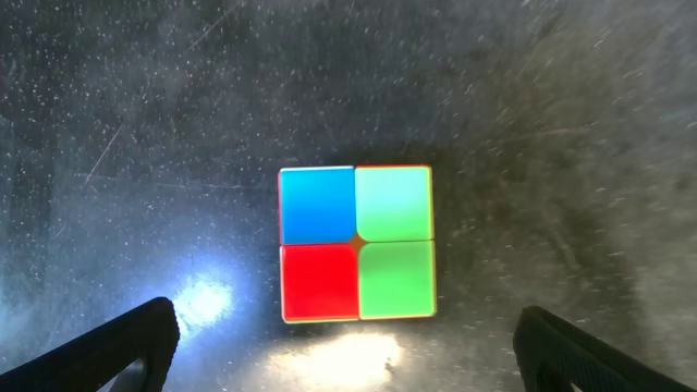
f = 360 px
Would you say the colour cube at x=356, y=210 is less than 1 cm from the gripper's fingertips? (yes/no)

No

